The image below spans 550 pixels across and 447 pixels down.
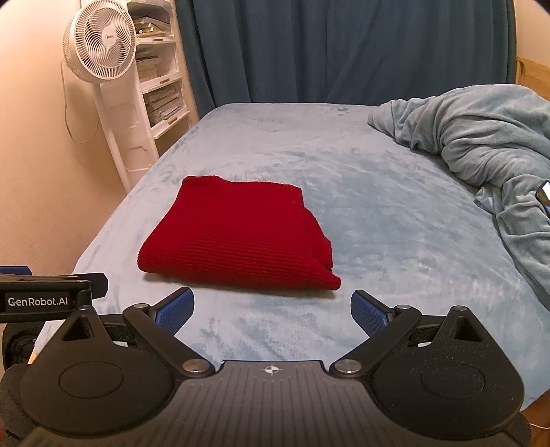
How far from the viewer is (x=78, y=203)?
89.7 cm

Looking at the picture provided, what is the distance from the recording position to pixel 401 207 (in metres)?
0.567

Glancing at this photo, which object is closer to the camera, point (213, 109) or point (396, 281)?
point (396, 281)

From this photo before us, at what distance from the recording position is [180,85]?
1.301 metres

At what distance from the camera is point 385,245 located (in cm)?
47.8

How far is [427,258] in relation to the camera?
43.9 centimetres

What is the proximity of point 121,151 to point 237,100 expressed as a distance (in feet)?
2.375

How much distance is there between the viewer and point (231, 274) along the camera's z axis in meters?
0.391

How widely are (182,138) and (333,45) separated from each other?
0.969 metres

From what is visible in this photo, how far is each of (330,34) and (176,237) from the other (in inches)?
53.71

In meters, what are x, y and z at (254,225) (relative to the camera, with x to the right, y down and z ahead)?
(-0.030, -0.010, 0.431)

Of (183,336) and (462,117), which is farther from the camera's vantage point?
(462,117)

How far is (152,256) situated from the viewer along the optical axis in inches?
15.77

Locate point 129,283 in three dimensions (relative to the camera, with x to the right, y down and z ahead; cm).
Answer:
(-27.4, 10.0, 42.8)

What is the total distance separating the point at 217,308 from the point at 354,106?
52.24 inches

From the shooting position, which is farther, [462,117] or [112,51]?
[112,51]

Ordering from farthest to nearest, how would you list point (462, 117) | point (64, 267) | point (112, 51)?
1. point (64, 267)
2. point (112, 51)
3. point (462, 117)

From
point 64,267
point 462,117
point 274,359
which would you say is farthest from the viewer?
point 64,267

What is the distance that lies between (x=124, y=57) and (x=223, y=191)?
0.763 metres

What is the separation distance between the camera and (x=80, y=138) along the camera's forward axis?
2.791 feet

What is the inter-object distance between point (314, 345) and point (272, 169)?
1.740 ft

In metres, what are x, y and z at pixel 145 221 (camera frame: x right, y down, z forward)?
(-0.312, -0.021, 0.574)

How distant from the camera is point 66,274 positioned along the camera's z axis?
0.816 meters
